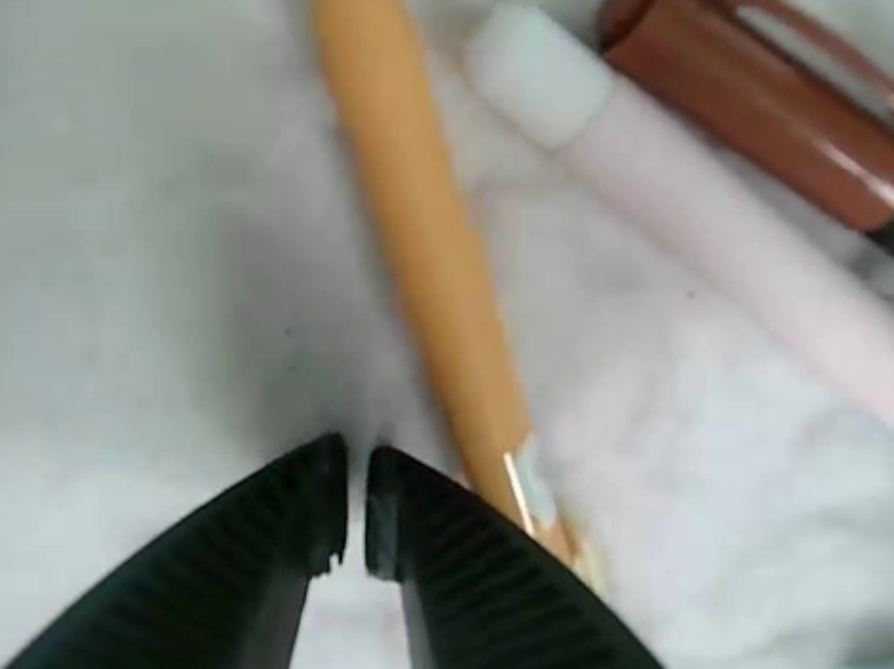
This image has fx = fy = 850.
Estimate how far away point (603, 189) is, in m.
0.118
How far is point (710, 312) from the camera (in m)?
0.128
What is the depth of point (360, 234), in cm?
12.3
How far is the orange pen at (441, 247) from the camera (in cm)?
11.9
